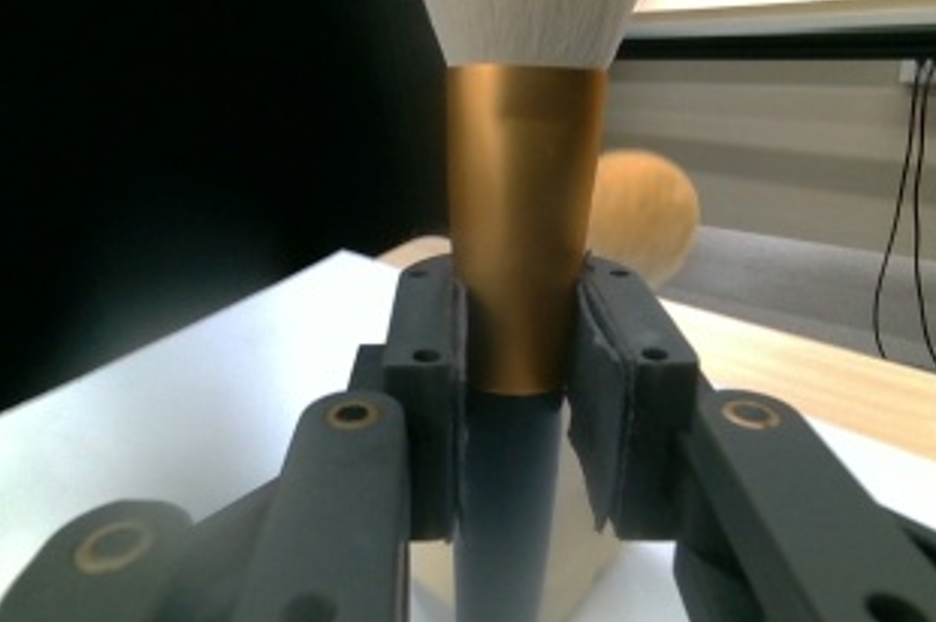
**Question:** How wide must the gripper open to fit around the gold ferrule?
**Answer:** ~16 millimeters

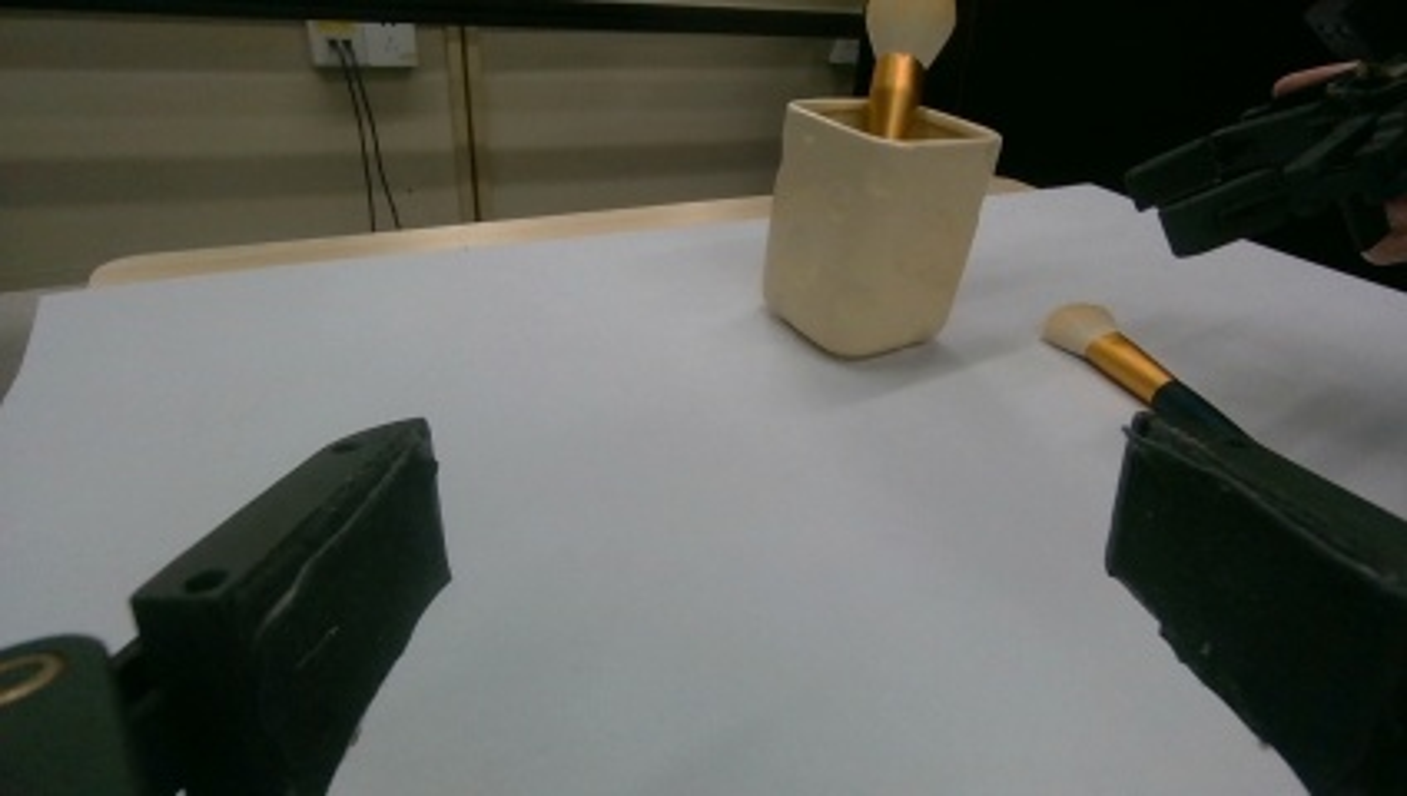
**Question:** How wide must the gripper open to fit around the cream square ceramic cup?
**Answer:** ~98 millimeters

